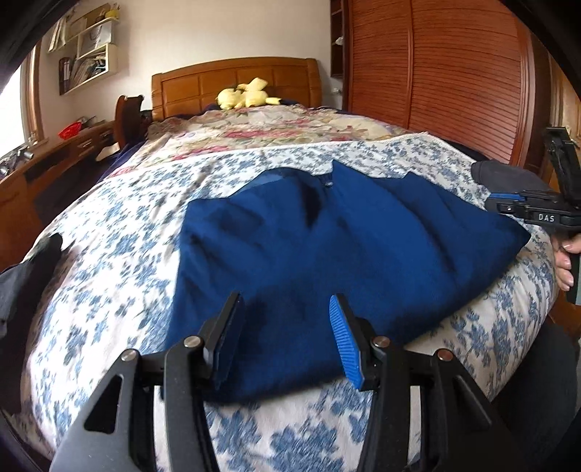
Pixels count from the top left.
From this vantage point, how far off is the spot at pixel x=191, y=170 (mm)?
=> roughly 556 millimeters
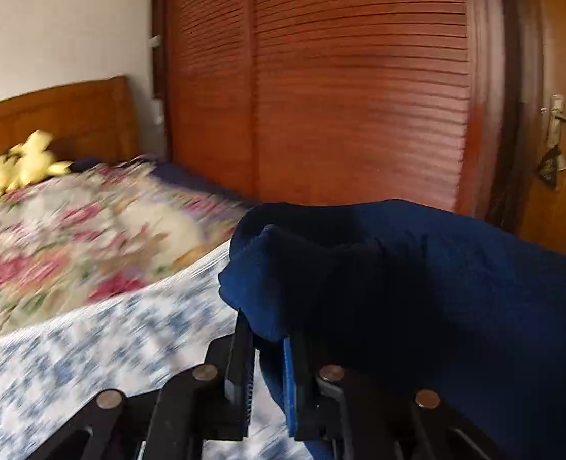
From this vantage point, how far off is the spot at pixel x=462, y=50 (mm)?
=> roughly 444 millimeters
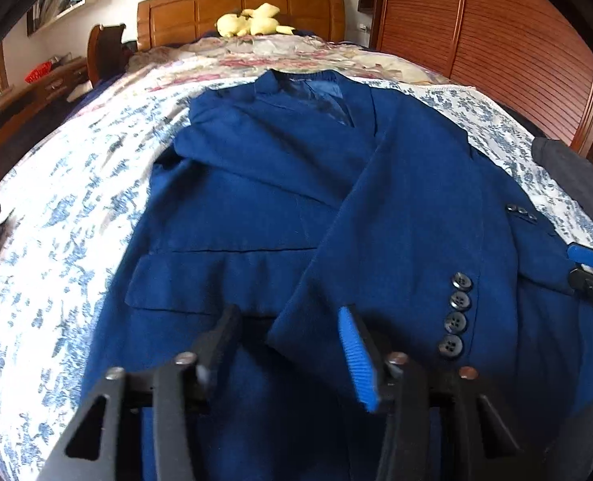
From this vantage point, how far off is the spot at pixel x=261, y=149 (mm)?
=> roughly 207 millimeters
